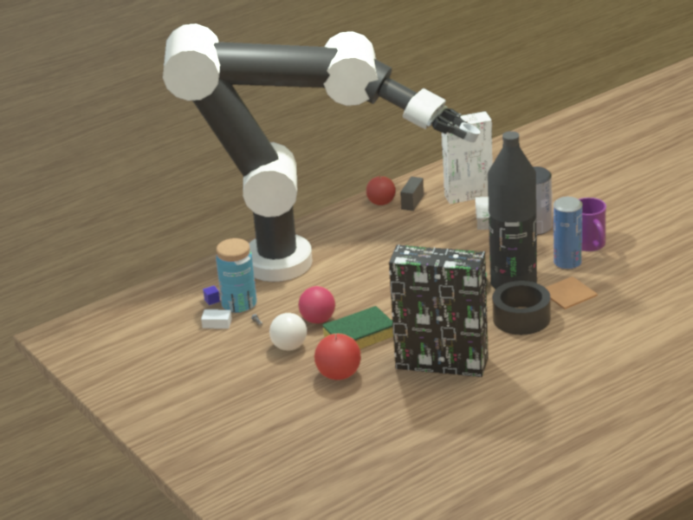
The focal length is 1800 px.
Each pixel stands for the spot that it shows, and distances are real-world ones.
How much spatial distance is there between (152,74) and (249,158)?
2562 mm

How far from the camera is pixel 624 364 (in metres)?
3.123

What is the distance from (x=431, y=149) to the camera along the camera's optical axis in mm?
5242

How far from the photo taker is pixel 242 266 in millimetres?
3284

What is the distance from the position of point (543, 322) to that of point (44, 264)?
199.5cm

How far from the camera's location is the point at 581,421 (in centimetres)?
299.4

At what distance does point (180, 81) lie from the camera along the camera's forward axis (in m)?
3.201

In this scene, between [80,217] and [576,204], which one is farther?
[80,217]

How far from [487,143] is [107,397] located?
948 mm

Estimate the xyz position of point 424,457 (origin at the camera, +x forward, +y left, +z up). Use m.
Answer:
(2.941, -0.128, -0.323)

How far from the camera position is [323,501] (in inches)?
112.69

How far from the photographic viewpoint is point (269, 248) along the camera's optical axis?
3413 mm

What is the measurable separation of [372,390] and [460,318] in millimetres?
200

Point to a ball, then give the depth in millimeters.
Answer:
(288, 331), 3184 millimeters

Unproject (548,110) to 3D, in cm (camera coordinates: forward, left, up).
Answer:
(540.1, -60.8, 45.0)

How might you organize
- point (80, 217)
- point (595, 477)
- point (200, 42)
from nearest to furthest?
point (595, 477), point (200, 42), point (80, 217)

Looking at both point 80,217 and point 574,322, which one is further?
point 80,217

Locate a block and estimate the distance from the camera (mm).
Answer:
[411,193], 3592 mm

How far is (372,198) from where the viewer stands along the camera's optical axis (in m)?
3.615
